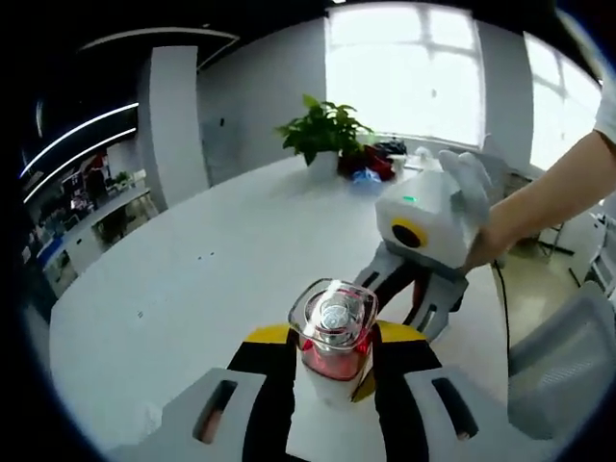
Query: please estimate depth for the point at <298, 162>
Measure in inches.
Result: 50.9
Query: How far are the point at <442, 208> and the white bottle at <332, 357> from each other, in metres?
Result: 0.103
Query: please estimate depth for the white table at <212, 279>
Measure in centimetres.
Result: 34.7
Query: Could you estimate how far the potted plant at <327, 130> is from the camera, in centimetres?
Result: 71.9
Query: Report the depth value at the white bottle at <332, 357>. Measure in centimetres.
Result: 9.2
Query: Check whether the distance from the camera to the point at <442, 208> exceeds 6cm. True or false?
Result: true
